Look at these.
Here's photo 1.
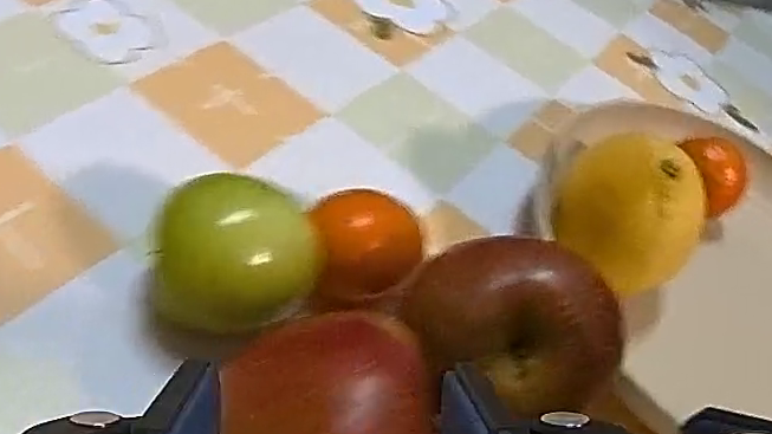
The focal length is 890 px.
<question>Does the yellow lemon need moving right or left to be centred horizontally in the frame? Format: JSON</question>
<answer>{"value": "left"}</answer>
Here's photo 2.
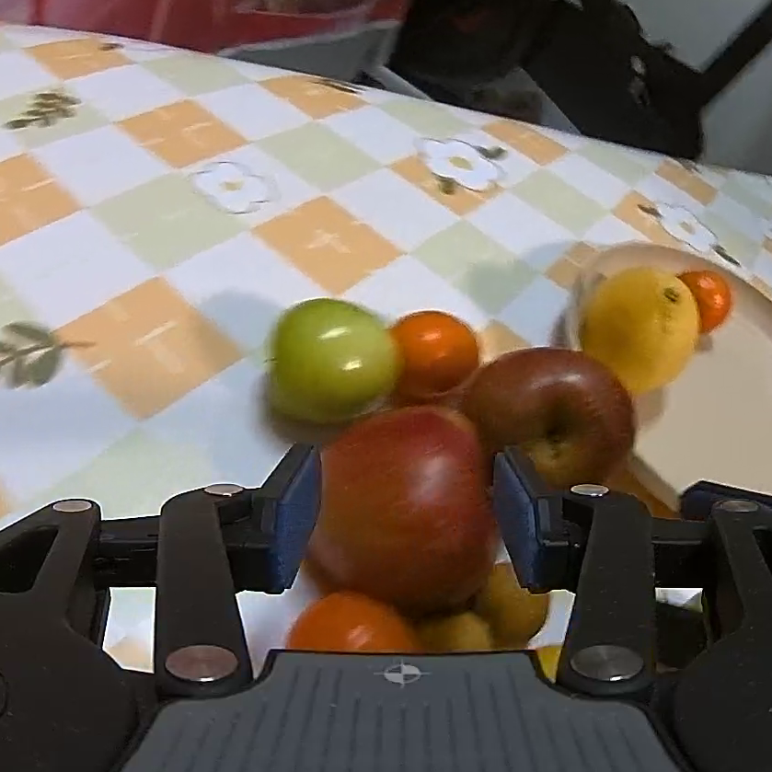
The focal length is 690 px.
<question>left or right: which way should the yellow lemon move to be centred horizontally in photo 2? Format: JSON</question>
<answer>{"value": "left"}</answer>
